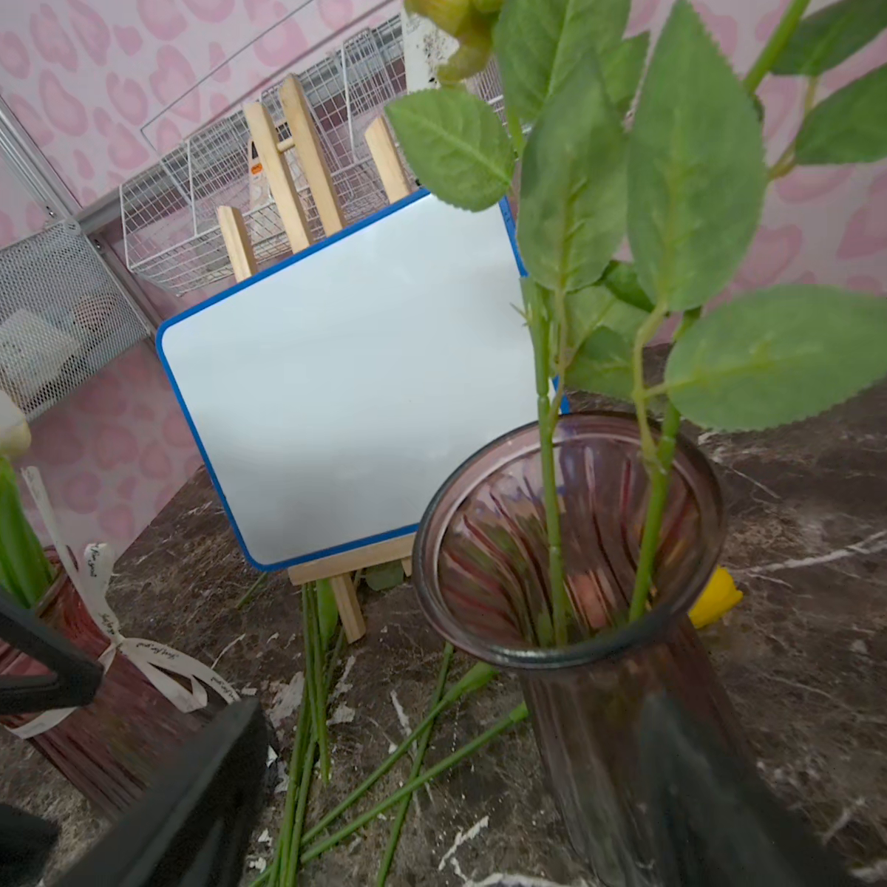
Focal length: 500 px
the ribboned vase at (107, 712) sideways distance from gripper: 19.8 centimetres left.
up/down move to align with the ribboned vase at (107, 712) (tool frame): 17.3 centimetres down.
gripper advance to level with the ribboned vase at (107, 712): 13.0 centimetres.
